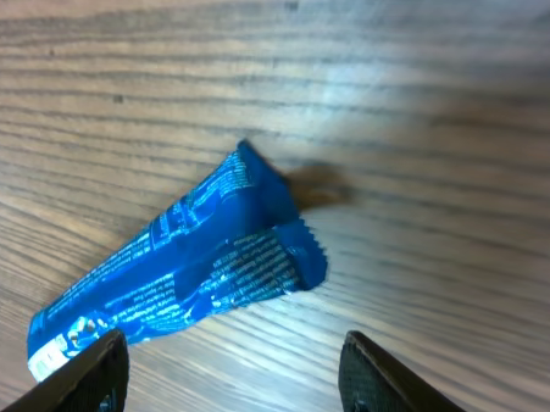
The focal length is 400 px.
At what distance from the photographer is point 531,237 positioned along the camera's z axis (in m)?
0.141

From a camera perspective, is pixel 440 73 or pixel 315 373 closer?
pixel 440 73

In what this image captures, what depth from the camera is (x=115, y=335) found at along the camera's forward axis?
0.085 metres

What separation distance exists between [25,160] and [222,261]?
0.136 m

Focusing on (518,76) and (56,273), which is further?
(56,273)

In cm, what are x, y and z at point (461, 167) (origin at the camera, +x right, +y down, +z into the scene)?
(6.2, -1.3, 13.9)

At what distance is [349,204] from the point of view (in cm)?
15.5

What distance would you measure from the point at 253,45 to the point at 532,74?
0.088 meters

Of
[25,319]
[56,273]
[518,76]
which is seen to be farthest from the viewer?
[25,319]

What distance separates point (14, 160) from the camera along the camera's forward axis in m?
0.198

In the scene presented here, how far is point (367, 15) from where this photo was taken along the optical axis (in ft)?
0.426

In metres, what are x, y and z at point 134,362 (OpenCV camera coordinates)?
(-0.084, 0.094, 0.228)

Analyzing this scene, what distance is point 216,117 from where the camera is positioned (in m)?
0.157

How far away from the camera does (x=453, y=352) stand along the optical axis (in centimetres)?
16.5

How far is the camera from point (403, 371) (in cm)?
7.4

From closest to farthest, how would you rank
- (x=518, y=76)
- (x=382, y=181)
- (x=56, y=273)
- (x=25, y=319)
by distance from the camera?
(x=518, y=76) → (x=382, y=181) → (x=56, y=273) → (x=25, y=319)

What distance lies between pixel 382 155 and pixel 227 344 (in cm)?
12.2

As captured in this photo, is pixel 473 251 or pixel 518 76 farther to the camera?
pixel 473 251

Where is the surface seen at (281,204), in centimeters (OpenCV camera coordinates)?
(0.2, -0.1, 14.6)

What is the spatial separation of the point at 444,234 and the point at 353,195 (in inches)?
1.37

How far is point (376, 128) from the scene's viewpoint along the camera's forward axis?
142 mm

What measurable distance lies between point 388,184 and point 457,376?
0.086 meters

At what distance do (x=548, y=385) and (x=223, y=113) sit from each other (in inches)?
6.32
